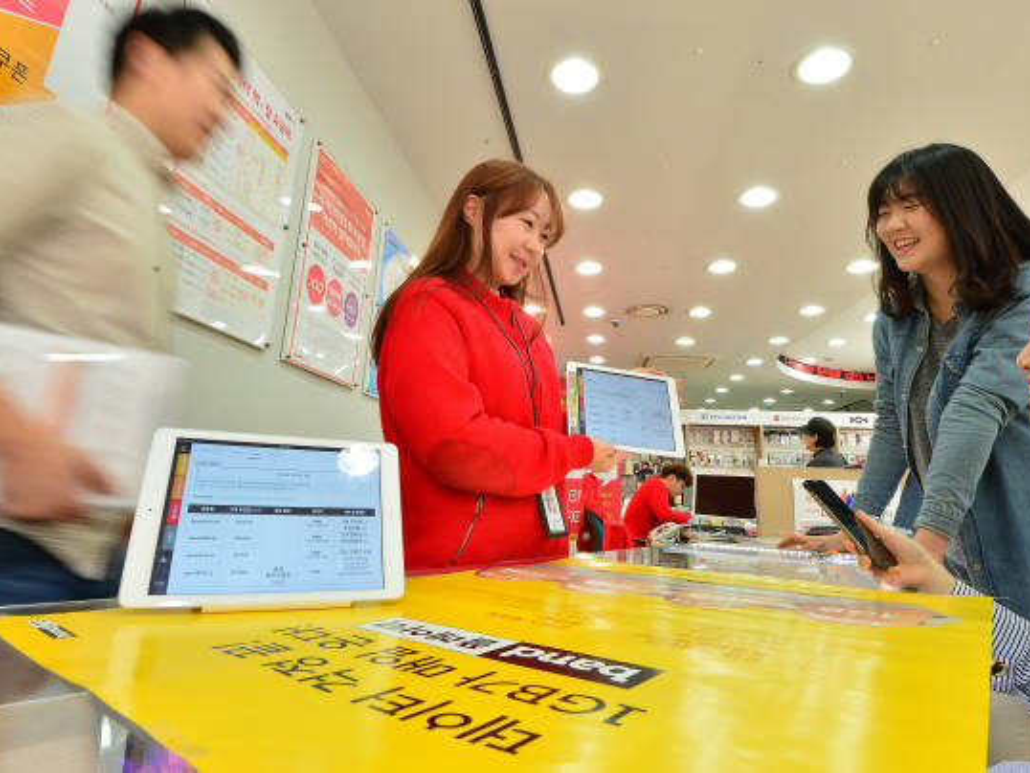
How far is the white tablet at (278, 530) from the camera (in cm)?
62.7
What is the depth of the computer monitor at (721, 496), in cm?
340.6
